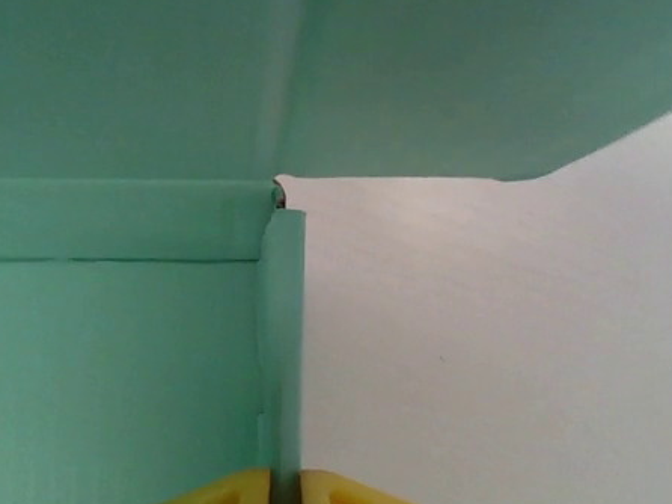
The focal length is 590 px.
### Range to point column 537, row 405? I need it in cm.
13.5 cm

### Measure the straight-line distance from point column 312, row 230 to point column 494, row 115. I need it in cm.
6.2 cm

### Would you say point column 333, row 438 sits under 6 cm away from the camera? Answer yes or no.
no

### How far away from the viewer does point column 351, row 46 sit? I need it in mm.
61 mm

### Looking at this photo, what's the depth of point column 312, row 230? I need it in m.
0.133 m

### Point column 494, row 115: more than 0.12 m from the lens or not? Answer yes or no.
no

